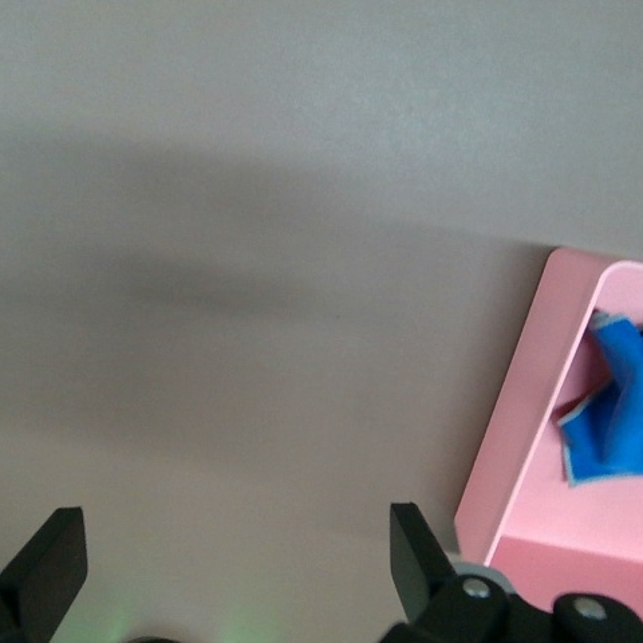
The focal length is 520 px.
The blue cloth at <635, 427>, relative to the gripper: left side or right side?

right

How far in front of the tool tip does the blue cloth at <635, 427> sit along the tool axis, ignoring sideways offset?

0.231 m

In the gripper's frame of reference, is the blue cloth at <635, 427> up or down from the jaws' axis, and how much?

0.049 m down

